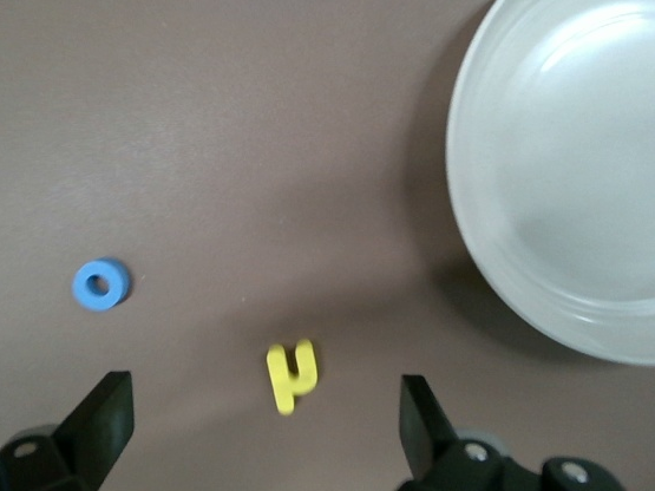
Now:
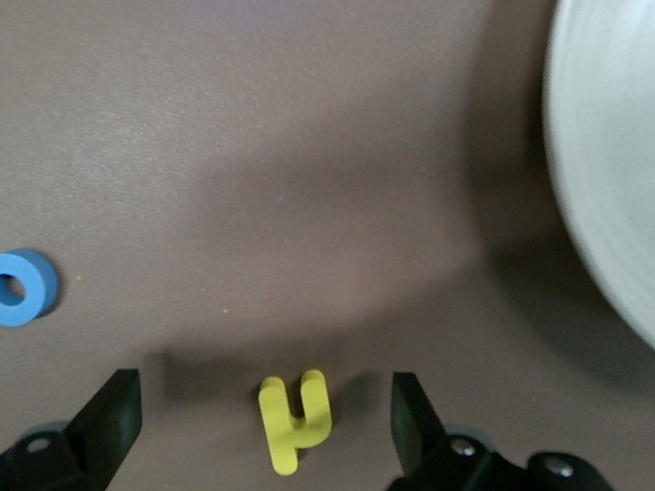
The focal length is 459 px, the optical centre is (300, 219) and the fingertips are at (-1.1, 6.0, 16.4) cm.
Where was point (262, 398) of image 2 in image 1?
[269, 359]
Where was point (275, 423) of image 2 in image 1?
[278, 377]
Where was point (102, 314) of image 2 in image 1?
[158, 302]
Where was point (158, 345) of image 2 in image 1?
[197, 323]
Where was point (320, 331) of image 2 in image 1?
[308, 312]
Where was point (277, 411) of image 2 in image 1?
[280, 368]
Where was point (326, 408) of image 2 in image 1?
[313, 366]
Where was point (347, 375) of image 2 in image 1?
[328, 343]
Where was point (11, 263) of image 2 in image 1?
[99, 268]
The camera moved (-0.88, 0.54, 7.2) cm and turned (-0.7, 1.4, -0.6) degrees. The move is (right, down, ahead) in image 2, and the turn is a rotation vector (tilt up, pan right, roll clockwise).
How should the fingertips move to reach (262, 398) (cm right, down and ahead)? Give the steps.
Same point in image 1: (269, 359)
Lens distortion: small
With the camera's turn undone = (269, 359) rotated by (0.7, -1.4, 0.6) degrees = (256, 353)
Shift in y = 353 - 398 = -45 px
Pixels from centre = 353 - 219 = 134 px
Depth = (focal length * move down - pixels from centre * move ahead) / shift = (459 * 0.54 - 134 * 7.2) / (-45) = (247.86 - 964.8) / (-45) = -716.94 / (-45) = 15.9 cm
Right of the camera = (x - centre x) * depth / focal length = (262 - 300) * 15.9 / 459 = -1.3 cm
Down from the camera = (y - centre y) * depth / focal length = (398 - 219) * 15.9 / 459 = 6.2 cm
Offset = (right, down, depth) - fingertips = (-1.3, 6.2, 15.9) - (-1.1, 6.0, 16.4) = (-0.2, 0.2, -0.5) cm
Would closing now pinch that exact spot? yes
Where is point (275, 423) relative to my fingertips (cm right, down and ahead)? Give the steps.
Same point in image 1: (278, 377)
Lens distortion: small
With the camera's turn undone = (278, 377) rotated by (0.7, -1.4, 0.6) degrees = (265, 371)
Shift in y = 371 - 423 = -52 px
Pixels from centre = 371 - 219 = 152 px
Depth = (focal length * move down - pixels from centre * move ahead) / shift = (459 * 0.54 - 152 * 7.2) / (-52) = (247.86 - 1094.4) / (-52) = -846.54 / (-52) = 16.3 cm
Right of the camera = (x - centre x) * depth / focal length = (275 - 300) * 16.3 / 459 = -0.9 cm
Down from the camera = (y - centre y) * depth / focal length = (423 - 219) * 16.3 / 459 = 7.2 cm
Offset = (right, down, depth) - fingertips = (-0.9, 7.2, 16.3) - (-1.1, 6.0, 16.4) = (0.2, 1.2, -0.1) cm
Would closing now pinch that exact spot? maybe
